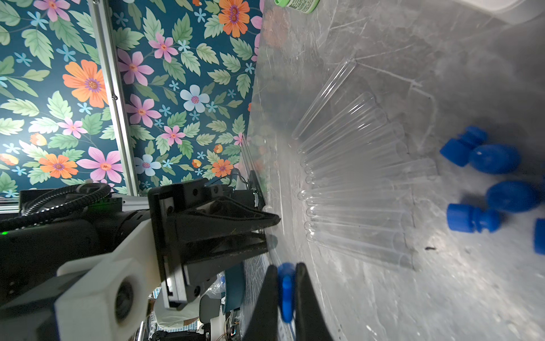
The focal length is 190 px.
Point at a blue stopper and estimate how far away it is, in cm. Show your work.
Location: (468, 219)
Edge pixels: (471, 232), (474, 207)
Apparent size = sqrt((474 - 471)^2 + (232 - 207)^2) = 25 px
Physical size ≈ 1.3 cm
Distance from the camera = focal length * physical size / apparent size = 190 * 1.3 / 25 = 9.9 cm
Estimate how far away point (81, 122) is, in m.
0.588
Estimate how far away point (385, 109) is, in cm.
17.1
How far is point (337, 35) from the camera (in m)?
0.234
